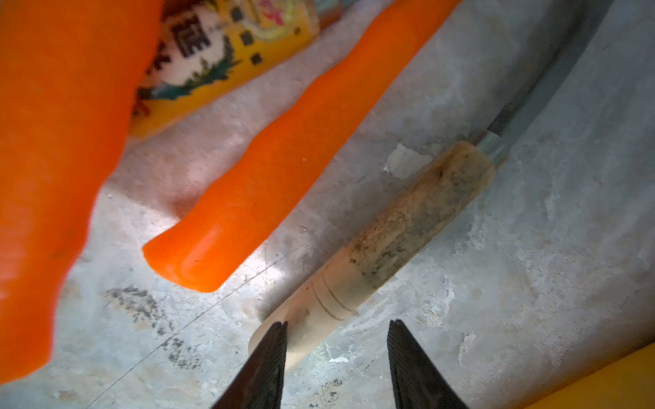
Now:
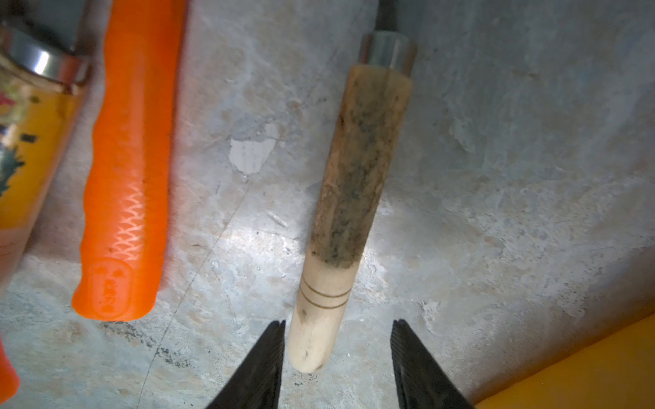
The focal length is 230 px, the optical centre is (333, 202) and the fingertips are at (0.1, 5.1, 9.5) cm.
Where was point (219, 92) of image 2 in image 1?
[414, 101]
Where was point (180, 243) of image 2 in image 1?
[288, 220]
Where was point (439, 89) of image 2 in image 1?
[552, 169]
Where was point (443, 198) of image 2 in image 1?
[519, 248]
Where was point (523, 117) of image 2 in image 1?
[585, 207]
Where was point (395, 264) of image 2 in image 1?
[463, 293]
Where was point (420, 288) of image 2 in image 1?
[470, 320]
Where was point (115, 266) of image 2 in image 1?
[241, 223]
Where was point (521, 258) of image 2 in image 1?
[543, 309]
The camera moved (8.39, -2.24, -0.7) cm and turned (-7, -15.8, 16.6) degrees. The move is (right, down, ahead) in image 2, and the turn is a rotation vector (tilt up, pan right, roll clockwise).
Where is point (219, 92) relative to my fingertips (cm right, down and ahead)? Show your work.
Same point in image 1: (414, 101)
Lens distortion: small
Corrected for the turn = (414, 101) rotated by (7, 15.8, -16.6) degrees = (458, 14)
Disparity in x = 458 - 219 = 239 px
Pixels from centre = 458 - 333 = 125 px
Depth = (focal length × move right - pixels from centre × move ahead) / disparity = (230 × 8.39 - 125 × (-0.7)) / 239 = (1929.7 - (-87.5)) / 239 = 2017.2 / 239 = 8.4 cm
Right of the camera ≈ -4.2 cm
Down from the camera ≈ -3.8 cm
From the fingertips = (right, down, depth) - fingertips = (-4.2, -3.8, 8.4) - (0.1, 5.1, 9.5) = (-4.3, -8.9, -1.1) cm
Is that point where the fingertips would close? no
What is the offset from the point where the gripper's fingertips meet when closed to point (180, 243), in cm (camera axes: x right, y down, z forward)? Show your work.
Same point in image 1: (288, 220)
Lens distortion: small
Corrected for the turn = (288, 220) rotated by (7, 15.8, -16.6) degrees = (354, 195)
Disparity in x = 354 - 180 = 174 px
Pixels from centre = 354 - 333 = 21 px
Depth = (focal length × move right - pixels from centre × move ahead) / disparity = (230 × 8.39 - 21 × (-0.7)) / 174 = (1929.7 - (-14.7)) / 174 = 1944.4 / 174 = 11.2 cm
Right of the camera = (x - centre x) × depth / focal length = (180 - 333) × 11.2 / 230 = -7.5 cm
Down from the camera = (y - centre y) × depth / focal length = (243 - 202) × 11.2 / 230 = 2.0 cm
From the fingertips = (right, down, depth) - fingertips = (-7.5, 2.0, 11.2) - (0.1, 5.1, 9.5) = (-7.6, -3.1, 1.7) cm
Is that point where the fingertips would close? no
